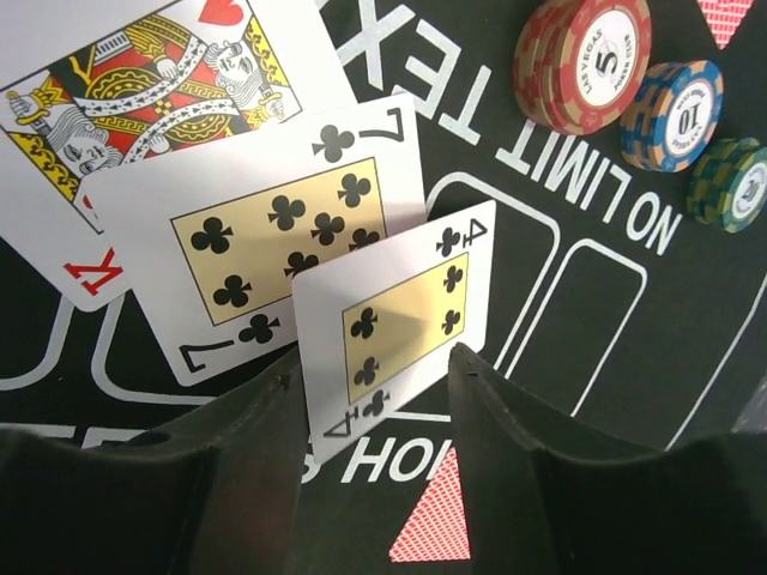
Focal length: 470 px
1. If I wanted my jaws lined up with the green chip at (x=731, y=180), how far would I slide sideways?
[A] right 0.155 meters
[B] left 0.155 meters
A
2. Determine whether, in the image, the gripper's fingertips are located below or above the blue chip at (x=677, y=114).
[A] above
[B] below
B
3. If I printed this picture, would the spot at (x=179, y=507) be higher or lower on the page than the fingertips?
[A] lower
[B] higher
A
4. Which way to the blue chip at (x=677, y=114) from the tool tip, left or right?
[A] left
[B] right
B
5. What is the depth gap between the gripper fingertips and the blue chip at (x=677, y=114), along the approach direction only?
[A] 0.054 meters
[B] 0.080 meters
B
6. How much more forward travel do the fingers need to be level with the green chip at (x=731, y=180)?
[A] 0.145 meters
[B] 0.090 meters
B
